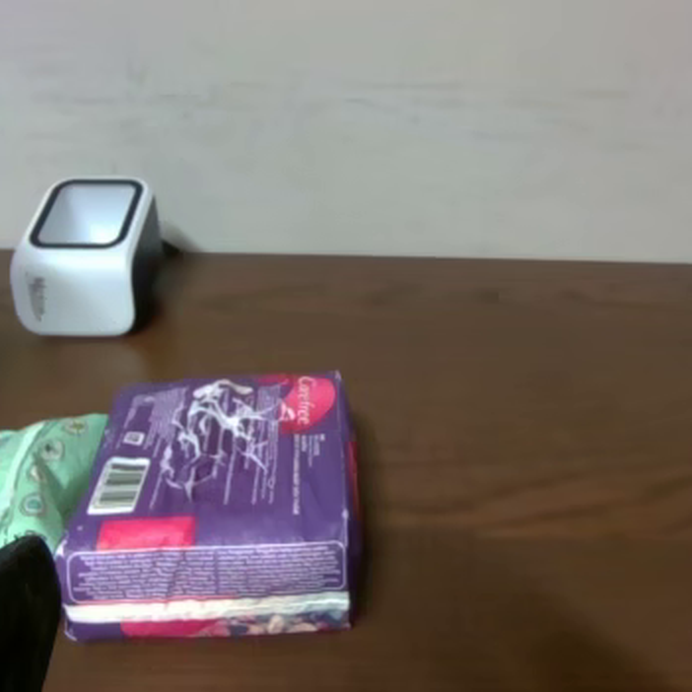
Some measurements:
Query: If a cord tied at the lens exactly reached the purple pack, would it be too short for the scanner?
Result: yes
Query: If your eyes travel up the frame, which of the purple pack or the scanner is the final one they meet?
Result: the scanner
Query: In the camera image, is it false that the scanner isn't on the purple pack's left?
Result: yes
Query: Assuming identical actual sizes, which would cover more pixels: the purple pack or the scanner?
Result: the purple pack
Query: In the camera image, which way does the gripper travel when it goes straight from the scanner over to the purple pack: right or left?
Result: right
